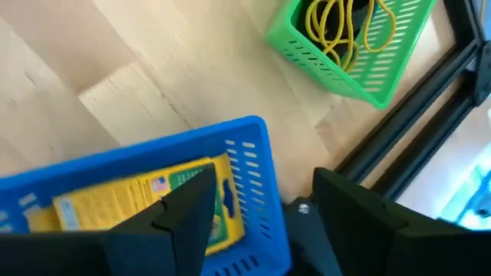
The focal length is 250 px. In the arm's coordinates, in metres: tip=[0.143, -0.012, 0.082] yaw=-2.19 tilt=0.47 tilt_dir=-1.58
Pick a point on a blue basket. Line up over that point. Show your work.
Blue basket: pixel (153, 192)
Going straight down, the gripper lands at: (212, 149)
Gap right in the picture ≈ -0.044 m
Gap up in the picture ≈ -0.024 m
Picture right, in the arm's axes = (cos(yaw), sin(yaw)) = (cos(-2.19), sin(-2.19)) = (-0.580, -0.814)
Picture up, in the arm's axes = (-sin(yaw), cos(yaw)) = (0.814, -0.580)
Move = gap right × picture right + gap up × picture up = -0.044 × (-0.580, -0.814) + (-0.024) × (0.814, -0.580) = (0.006, 0.050) m
Target = tip + move = (0.143, -0.012) + (0.006, 0.050) = (0.149, 0.038) m
Distance to move = √(0.006² + 0.050²) = 0.050 m
Already lined up (within 0.02 m)? 0.050 ≥ 0.02, so no
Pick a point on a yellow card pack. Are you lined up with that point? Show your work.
Yellow card pack: pixel (138, 203)
Going straight down, the gripper lands at: (212, 149)
Gap right in the picture ≈ -0.055 m
Gap up in the picture ≈ -0.030 m
Picture right, in the arm's axes = (cos(yaw), sin(yaw)) = (cos(-2.19), sin(-2.19)) = (-0.580, -0.814)
Picture up, in the arm's axes = (-sin(yaw), cos(yaw)) = (0.814, -0.580)
Move = gap right × picture right + gap up × picture up = -0.055 × (-0.580, -0.814) + (-0.030) × (0.814, -0.580) = (0.007, 0.062) m
Target = tip + move = (0.143, -0.012) + (0.007, 0.062) = (0.150, 0.050) m
Distance to move = √(0.007² + 0.062²) = 0.062 m
Lined up (within 0.02 m)? 0.062 ≥ 0.02, so no
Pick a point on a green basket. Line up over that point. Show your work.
Green basket: pixel (353, 46)
Going straight down, the gripper lands at: (212, 149)
Gap right in the picture ≈ 0.128 m
Gap up in the picture ≈ 0.089 m
Picture right, in the arm's axes = (cos(yaw), sin(yaw)) = (cos(-2.19), sin(-2.19)) = (-0.580, -0.814)
Picture up, in the arm's axes = (-sin(yaw), cos(yaw)) = (0.814, -0.580)
Move = gap right × picture right + gap up × picture up = 0.128 × (-0.580, -0.814) + 0.089 × (0.814, -0.580) = (-0.002, -0.156) m
Target = tip + move = (0.143, -0.012) + (-0.002, -0.156) = (0.141, -0.168) m
Distance to move = √((-0.002)² + (-0.156)²) = 0.156 m
Already lined up (within 0.02 m)? 0.156 ≥ 0.02, so no
